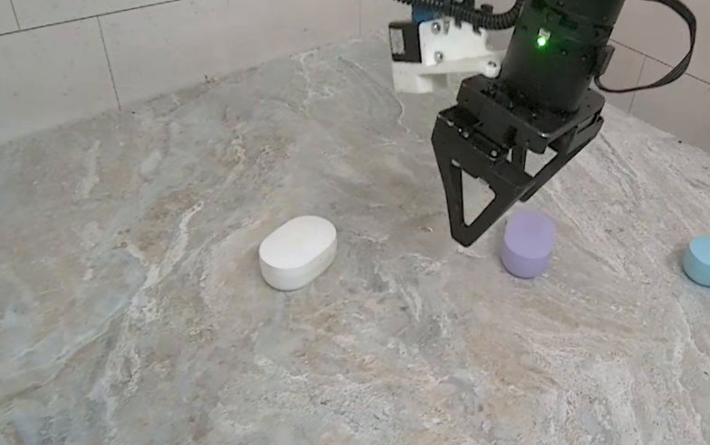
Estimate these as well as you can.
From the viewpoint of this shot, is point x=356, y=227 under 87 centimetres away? Yes.
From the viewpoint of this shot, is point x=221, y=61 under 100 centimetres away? Yes.
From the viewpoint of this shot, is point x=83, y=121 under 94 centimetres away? Yes.
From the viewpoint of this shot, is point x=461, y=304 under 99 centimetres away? Yes.
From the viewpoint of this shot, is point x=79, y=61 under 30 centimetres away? No.
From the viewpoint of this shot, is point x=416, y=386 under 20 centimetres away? No.
